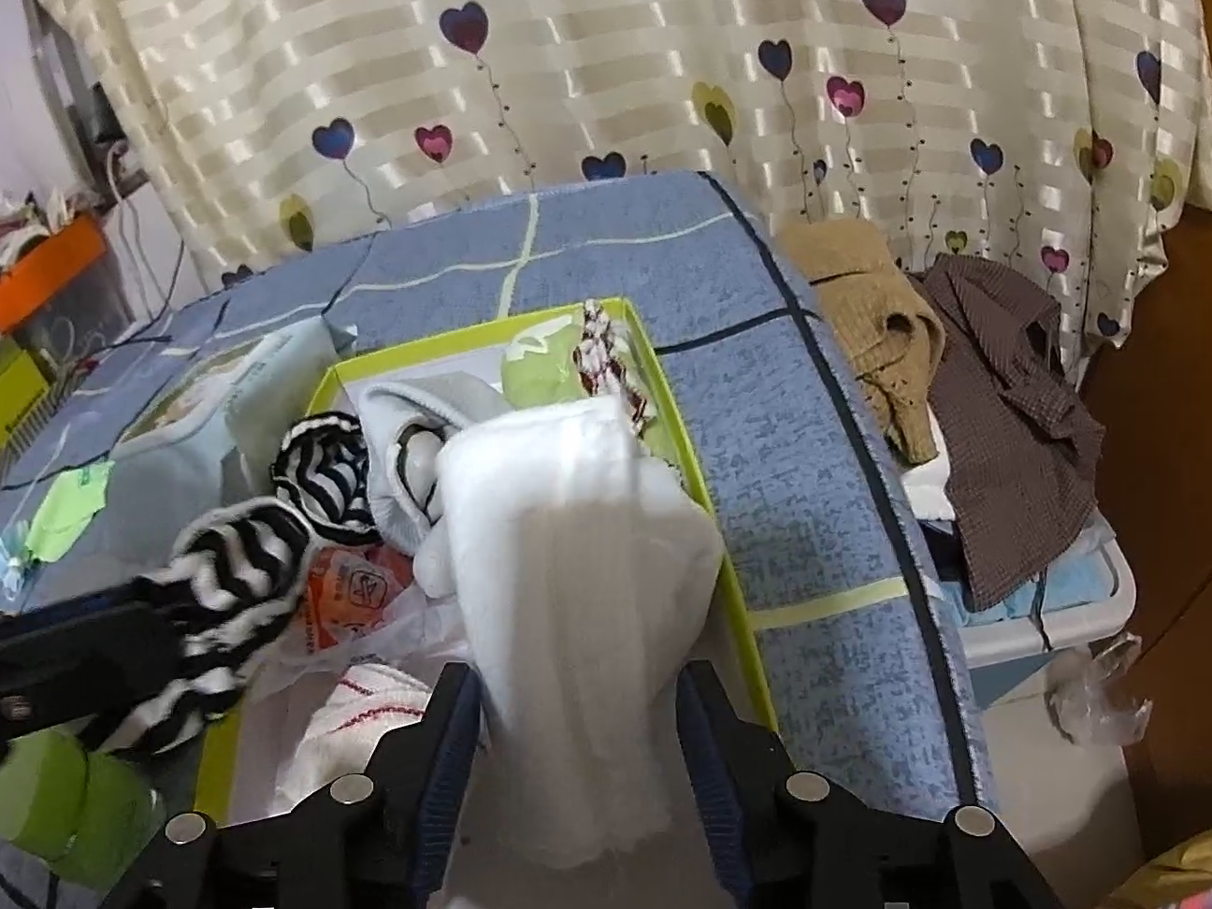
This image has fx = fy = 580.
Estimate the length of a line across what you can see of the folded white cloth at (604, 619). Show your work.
Real size ≈ 5.8 cm
Endpoints: (472, 662), (715, 584)
Size in pixels = √((715 - 472)² + (662 - 584)²) = 255 px
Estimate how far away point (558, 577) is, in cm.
11.4
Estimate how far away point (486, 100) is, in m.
0.499
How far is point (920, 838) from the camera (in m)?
0.061
